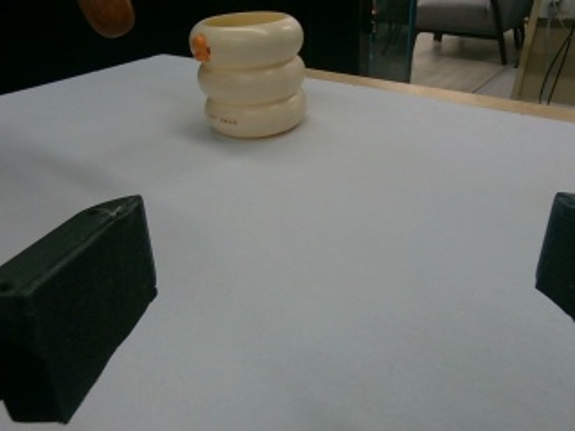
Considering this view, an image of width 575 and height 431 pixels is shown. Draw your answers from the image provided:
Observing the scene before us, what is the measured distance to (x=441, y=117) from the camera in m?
0.391

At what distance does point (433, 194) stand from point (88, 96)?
18.69 inches

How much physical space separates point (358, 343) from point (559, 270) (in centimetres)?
11.3

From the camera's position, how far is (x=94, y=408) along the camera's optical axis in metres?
0.170

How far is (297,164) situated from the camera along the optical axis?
0.333 metres

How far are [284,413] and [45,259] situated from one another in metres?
0.124

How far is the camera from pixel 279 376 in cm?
17.1

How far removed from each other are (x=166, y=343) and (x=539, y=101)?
5.175 ft

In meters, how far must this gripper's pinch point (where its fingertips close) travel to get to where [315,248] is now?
0.130

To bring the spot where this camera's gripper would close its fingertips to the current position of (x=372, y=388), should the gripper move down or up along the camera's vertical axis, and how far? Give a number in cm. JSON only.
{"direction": "down", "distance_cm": 6.6}

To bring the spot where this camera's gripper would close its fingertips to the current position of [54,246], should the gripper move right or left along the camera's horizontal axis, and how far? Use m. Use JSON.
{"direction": "left", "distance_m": 0.056}

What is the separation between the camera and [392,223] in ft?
0.829

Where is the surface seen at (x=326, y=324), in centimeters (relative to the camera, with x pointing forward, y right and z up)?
(19.2, 1.9, -5.4)

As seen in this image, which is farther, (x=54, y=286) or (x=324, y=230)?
(x=324, y=230)

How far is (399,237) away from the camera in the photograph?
0.789 feet

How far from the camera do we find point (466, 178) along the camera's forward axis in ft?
0.949

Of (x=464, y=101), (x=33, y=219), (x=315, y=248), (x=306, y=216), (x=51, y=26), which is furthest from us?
(x=51, y=26)

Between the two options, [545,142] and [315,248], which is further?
[545,142]

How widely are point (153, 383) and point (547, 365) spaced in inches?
6.77

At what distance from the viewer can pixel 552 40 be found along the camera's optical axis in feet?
4.067

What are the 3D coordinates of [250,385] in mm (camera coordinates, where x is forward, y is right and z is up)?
(170, -16, -73)

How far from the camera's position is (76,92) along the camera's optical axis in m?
0.557

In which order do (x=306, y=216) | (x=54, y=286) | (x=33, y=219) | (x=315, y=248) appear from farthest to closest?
(x=33, y=219) → (x=306, y=216) → (x=315, y=248) → (x=54, y=286)

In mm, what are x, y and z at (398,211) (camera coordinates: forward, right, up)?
(264, 77, 3)

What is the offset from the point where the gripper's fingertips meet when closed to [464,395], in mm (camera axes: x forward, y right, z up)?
(42, 55, -67)

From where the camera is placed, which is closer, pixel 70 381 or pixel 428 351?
pixel 70 381

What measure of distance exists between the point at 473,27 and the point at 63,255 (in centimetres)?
375.3
